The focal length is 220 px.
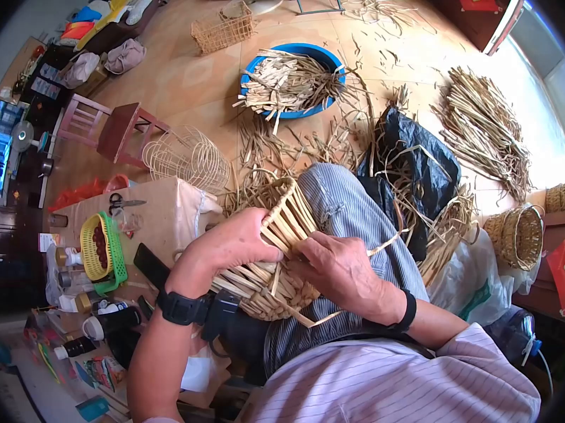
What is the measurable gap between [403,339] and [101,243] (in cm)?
86.9

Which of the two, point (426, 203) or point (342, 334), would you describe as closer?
point (342, 334)

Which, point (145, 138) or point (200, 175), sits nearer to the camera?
point (200, 175)

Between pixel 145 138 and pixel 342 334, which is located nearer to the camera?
pixel 342 334

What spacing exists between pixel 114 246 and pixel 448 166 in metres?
1.222

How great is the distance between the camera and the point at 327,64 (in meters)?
0.833

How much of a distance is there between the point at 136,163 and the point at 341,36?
1430 mm

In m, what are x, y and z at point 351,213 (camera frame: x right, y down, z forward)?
(0.127, 0.003, 0.385)

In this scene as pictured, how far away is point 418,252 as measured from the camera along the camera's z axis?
0.681 m

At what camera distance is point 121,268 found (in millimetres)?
503

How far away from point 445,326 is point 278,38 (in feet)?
4.902

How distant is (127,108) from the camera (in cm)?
77.6

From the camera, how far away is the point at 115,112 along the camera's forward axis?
80.2 cm

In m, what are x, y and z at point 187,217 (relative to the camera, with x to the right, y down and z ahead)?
(-0.260, 0.015, 0.552)

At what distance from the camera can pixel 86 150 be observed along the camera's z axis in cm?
118.8

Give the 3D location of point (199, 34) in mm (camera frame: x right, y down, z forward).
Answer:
(-503, -1124, 941)

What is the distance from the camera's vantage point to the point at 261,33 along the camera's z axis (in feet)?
3.348

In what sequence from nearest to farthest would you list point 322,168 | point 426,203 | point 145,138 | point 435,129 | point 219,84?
point 322,168 < point 426,203 < point 435,129 < point 145,138 < point 219,84

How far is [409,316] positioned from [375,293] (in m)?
0.075

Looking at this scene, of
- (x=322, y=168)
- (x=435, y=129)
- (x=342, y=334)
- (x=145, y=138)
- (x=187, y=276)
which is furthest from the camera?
(x=145, y=138)

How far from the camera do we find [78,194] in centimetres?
90.4

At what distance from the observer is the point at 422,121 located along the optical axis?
80.8 cm

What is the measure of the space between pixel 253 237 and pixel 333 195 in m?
0.197
